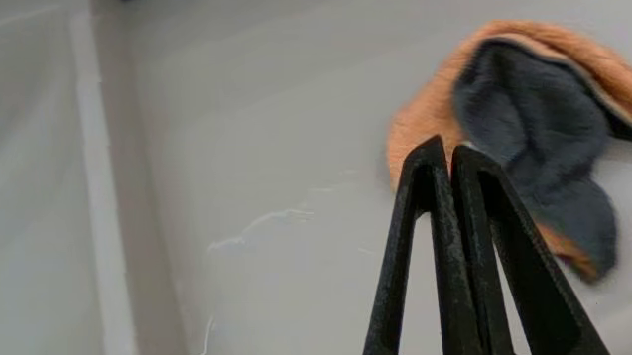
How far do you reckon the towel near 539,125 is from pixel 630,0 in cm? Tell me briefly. The vector from the towel near 539,125 to pixel 630,0 has a length of 16.5 cm.
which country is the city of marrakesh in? marrakesh is in morocco.
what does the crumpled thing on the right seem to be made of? soft, fuzzy fabric
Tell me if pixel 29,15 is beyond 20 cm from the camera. yes
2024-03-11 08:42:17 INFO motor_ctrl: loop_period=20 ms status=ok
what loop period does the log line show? the loop period is 20 ms.
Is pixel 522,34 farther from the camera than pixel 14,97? no
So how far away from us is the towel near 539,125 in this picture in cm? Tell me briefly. The distance between the lens and the towel near 539,125 is 35.0 cm.
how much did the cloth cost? can't tell from the photo
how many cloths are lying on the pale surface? there's one cloth there.
